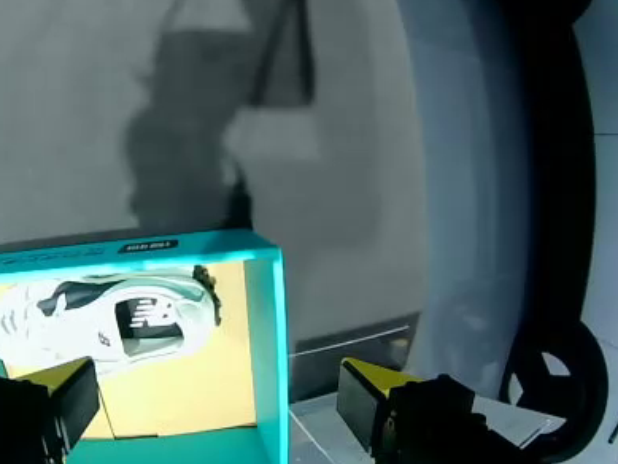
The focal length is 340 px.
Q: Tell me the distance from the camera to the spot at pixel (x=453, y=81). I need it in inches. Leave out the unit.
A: 52.9
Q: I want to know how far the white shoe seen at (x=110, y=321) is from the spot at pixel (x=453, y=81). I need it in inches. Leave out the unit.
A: 62.6
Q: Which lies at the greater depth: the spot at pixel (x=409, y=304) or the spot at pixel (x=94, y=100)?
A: spot at pixel (x=409, y=304)
